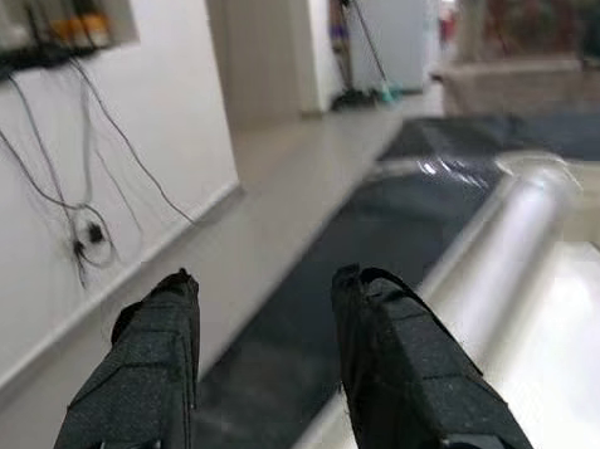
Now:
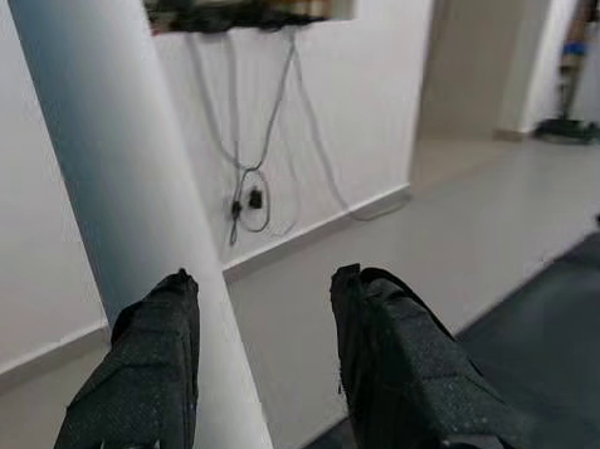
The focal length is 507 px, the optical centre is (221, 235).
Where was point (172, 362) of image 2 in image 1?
on the gripper
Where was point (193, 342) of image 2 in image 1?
on the gripper
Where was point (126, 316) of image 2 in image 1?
on the gripper
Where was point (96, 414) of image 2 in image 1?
on the gripper
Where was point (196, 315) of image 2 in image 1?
on the gripper
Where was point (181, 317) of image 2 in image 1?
on the gripper
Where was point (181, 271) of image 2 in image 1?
on the gripper
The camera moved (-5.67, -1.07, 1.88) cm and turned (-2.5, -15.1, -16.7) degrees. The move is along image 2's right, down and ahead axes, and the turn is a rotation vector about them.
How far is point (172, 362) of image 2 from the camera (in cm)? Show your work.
Match in image 1: it moves with the camera, so can't triangulate
Depth by eye ~ 7.1 cm
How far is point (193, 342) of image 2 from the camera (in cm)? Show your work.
Match in image 1: it moves with the camera, so can't triangulate
Depth by eye ~ 9.4 cm
